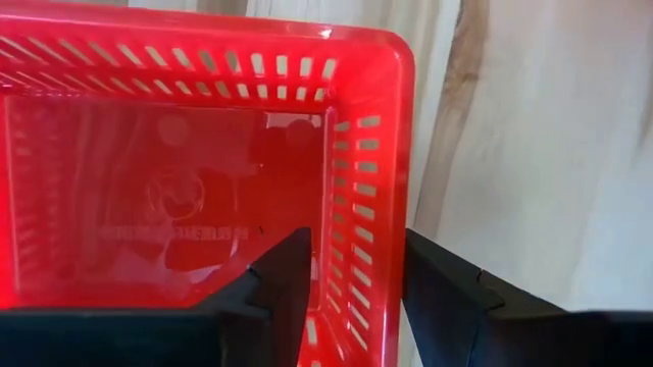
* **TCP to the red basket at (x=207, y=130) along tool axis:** 3.4 cm
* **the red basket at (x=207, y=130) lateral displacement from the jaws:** Left: 5.8 cm
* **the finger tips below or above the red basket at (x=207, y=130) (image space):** Below
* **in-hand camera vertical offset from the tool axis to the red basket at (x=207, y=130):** Up: 3.1 cm
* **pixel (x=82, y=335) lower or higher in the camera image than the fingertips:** Lower
